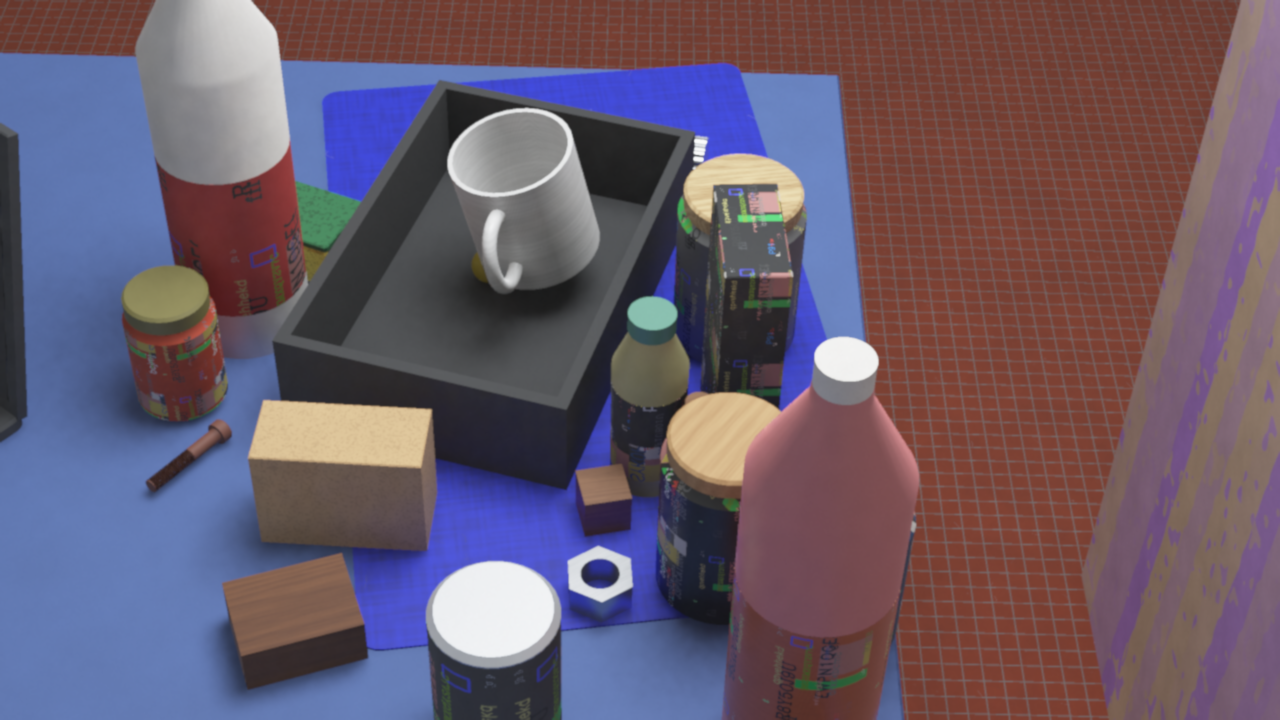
**Question:** What's the z-distance of point <781, 155> from the camera (feet)? A rough figure will do. Number only.
**Answer:** 5

**Question:** How far away from the viewer does the mug at <531, 218> sit (feet)? A rough figure will do. Number only.
**Answer:** 4

**Question:** Looking at this photo, what's the depth of the jar at <174, 343> (feet)? A rough figure will do. Number only.
**Answer:** 4

**Question:** Guess how far the bottle at <646, 392> is from the lens. Give it in feet. A rough figure will do. Number only.
**Answer:** 4

**Question:** Please report the distance between the lens and point <10, 467>. Give it in feet. A rough figure will do. Number only.
**Answer:** 4

**Question:** The bottle at <646, 392> to the jar at <174, 343>, how far (feet)? A rough figure will do. Number only.
**Answer:** 1

**Question:** Estimate depth: point <1146, 188>. Give it in feet. A rough figure will do. Number only.
**Answer:** 8

